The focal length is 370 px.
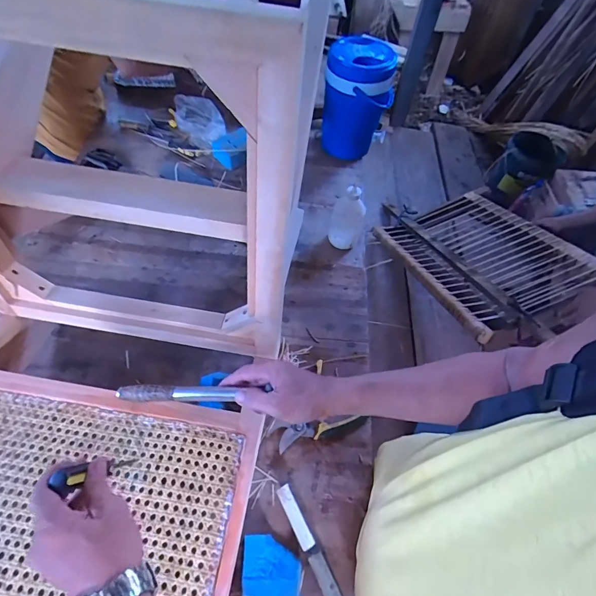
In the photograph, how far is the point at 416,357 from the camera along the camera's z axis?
167.0 cm

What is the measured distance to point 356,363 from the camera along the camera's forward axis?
2.508 ft

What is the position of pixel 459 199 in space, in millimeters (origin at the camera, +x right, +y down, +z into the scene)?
(983, -598, 2219)

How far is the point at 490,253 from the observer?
5.837 ft

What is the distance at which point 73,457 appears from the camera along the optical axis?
525 millimetres

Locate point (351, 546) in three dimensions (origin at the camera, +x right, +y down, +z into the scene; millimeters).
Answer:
(88, 407, 601)

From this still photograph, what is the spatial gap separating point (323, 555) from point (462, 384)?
1.213 feet

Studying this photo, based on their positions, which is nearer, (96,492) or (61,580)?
(61,580)

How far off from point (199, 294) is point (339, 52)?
70.9cm

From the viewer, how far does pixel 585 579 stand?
0.175 m

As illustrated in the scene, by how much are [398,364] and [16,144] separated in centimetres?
147.3

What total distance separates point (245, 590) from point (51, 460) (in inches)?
13.29

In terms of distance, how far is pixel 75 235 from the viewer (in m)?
0.838

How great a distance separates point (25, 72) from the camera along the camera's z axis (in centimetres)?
51.8

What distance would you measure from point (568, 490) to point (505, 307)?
4.593 ft

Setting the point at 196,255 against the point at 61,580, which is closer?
the point at 61,580

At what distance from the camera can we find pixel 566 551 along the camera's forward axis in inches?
7.43

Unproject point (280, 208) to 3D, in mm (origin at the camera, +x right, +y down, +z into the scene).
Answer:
(-19, -97, 394)

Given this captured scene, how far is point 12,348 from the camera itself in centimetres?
68.7

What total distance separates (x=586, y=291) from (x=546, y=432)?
54.95 inches

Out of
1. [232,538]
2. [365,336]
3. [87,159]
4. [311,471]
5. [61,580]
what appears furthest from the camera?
[87,159]

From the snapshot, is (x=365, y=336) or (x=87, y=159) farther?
(x=87, y=159)

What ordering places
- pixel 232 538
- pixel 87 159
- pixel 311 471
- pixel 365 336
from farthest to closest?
pixel 87 159
pixel 365 336
pixel 311 471
pixel 232 538
